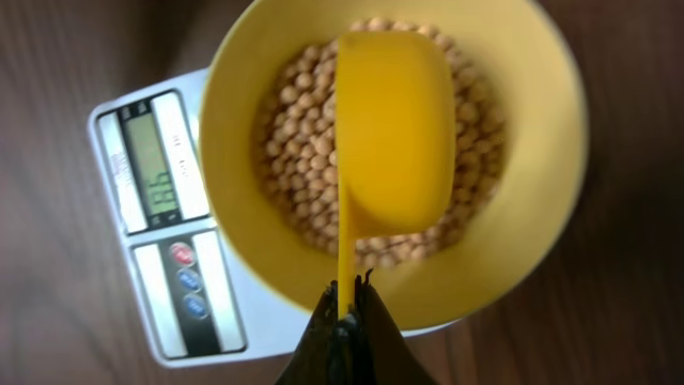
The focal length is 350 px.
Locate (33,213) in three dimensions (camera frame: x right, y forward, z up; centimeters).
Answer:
(-19.0, 21.3, -1.4)

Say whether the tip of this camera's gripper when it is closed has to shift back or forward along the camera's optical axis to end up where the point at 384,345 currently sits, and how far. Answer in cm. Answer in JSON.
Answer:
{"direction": "back", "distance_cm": 2.8}

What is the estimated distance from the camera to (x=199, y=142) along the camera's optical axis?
119 mm

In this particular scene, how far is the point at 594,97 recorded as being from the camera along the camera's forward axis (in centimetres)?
17.9

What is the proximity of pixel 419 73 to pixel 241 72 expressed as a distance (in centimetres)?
6.2

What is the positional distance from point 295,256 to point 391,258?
41 millimetres

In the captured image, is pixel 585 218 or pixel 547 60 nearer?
pixel 547 60

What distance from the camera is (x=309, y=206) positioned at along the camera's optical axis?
148 mm

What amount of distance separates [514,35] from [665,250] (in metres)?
0.158

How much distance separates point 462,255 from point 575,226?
0.093 m

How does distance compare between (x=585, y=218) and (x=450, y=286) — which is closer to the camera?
(x=450, y=286)

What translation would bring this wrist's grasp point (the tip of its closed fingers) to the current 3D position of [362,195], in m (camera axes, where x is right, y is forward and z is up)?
(0.007, 0.003, 0.034)

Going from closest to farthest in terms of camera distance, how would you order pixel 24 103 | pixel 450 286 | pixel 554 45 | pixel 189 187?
pixel 554 45, pixel 450 286, pixel 189 187, pixel 24 103

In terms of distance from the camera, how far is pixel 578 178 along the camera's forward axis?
10.4cm

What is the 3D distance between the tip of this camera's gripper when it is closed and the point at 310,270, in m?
0.040

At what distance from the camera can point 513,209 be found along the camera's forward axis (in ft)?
0.416

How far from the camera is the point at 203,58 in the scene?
19.5 cm

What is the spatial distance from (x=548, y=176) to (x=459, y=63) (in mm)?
55

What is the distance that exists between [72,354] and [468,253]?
0.250m

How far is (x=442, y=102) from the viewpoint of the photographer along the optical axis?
100mm

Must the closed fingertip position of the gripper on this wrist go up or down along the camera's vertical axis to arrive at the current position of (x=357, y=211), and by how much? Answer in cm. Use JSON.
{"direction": "up", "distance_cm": 2.9}

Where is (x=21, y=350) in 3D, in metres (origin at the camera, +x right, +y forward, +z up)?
(-0.205, 0.222, -0.103)

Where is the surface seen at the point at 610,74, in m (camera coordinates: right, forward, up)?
(0.140, 0.177, 0.060)

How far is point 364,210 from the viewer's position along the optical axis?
9.9cm

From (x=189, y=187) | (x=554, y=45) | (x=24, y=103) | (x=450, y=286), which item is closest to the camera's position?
(x=554, y=45)

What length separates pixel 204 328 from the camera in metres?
0.188
